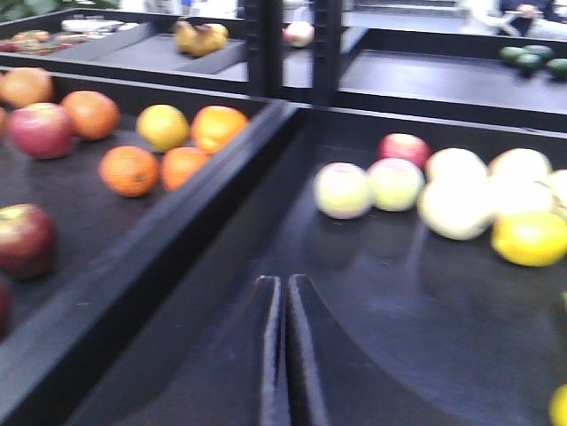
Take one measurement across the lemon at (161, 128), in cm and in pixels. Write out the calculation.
Real span ~ 7.8 cm
Edge pixels: (148, 141), (180, 111)
Span in the image = sqrt((180 - 148)**2 + (141 - 111)**2) = 44 px
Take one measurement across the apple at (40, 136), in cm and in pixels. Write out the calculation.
Real span ~ 9.3 cm
Edge pixels: (40, 103), (40, 158)
Span in the image = 158 - 103 = 55 px
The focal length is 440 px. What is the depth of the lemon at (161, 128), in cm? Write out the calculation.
Depth = focal length * real span / span in the image = 440 * 7.8 / 44 = 78.0 cm
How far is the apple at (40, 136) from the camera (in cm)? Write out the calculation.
Depth = focal length * real span / span in the image = 440 * 9.3 / 55 = 74.4 cm
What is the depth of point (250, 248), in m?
0.548
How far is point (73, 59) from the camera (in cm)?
132.9
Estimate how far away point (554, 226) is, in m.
0.515
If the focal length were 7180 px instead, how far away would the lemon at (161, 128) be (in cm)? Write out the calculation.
Depth = focal length * real span / span in the image = 7180 * 7.8 / 44 = 1272.8 cm
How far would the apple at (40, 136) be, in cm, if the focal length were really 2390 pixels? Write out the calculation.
Depth = focal length * real span / span in the image = 2390 * 9.3 / 55 = 404.1 cm
